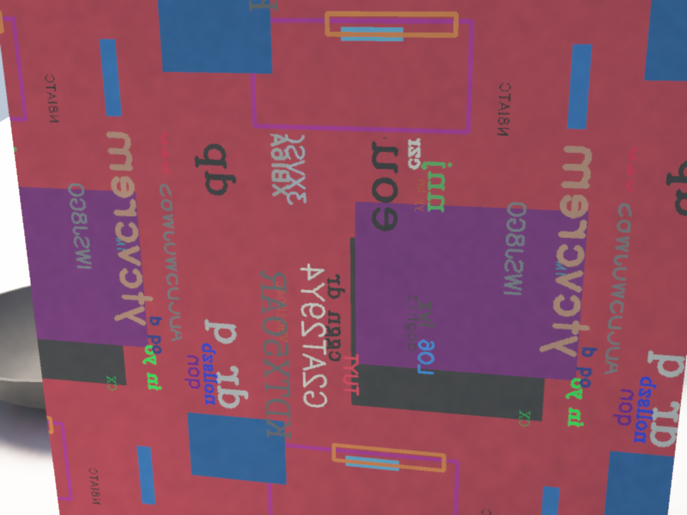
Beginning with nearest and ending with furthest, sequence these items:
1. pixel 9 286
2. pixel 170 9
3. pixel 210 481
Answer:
pixel 170 9
pixel 210 481
pixel 9 286

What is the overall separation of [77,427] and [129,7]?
6.00 inches

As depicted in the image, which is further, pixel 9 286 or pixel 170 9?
pixel 9 286

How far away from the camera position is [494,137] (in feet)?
0.917

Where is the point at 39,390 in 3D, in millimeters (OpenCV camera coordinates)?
(-168, 73, 519)

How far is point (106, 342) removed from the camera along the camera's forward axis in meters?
0.329

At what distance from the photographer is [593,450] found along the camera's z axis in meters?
0.305

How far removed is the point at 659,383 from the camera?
29.3 centimetres

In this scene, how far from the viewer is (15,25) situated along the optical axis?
29.8 cm

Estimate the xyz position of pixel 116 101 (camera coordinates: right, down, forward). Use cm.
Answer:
(-7.2, -5.0, 30.0)

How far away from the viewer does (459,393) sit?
30.8 centimetres

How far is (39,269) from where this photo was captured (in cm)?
32.5

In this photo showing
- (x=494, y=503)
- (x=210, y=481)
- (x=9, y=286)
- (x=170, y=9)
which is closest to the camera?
(x=170, y=9)

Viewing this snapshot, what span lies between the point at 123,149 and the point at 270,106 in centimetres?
5.2

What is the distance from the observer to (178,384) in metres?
0.329

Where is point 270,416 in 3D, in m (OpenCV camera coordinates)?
(-0.025, 0.055, 0.326)

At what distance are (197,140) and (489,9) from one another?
0.324ft

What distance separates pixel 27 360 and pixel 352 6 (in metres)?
0.433

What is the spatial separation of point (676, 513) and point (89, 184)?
1.065 ft

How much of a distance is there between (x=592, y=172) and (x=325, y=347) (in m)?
0.103

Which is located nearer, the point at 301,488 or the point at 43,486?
the point at 301,488

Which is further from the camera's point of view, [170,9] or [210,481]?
[210,481]

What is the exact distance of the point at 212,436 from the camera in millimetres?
333
